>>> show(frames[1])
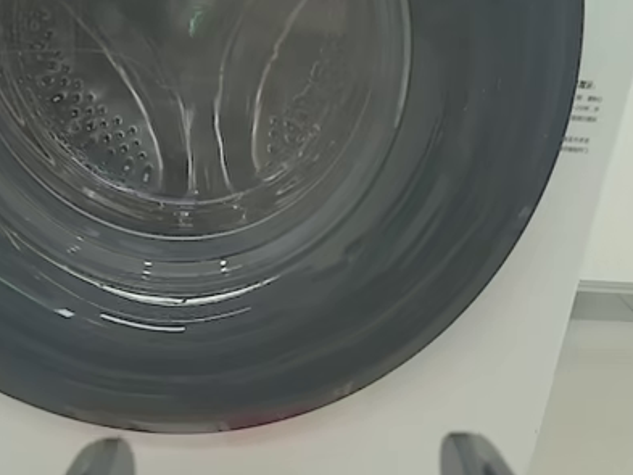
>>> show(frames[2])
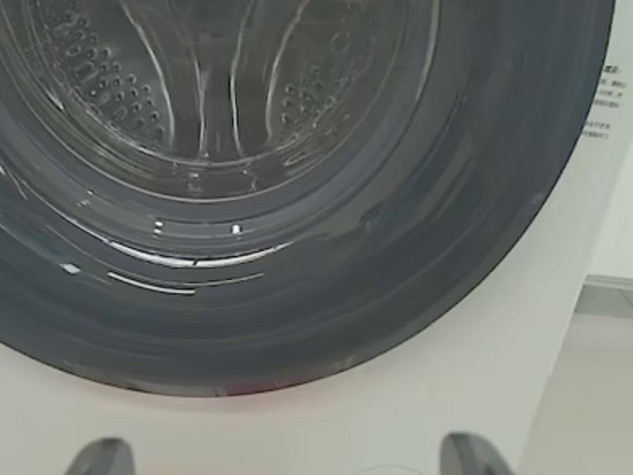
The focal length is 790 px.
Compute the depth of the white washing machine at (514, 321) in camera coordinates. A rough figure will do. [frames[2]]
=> ~60 centimeters
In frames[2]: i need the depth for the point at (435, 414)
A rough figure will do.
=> ~62 centimeters
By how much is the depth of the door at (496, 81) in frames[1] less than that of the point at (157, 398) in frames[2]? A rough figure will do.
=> 9 centimeters
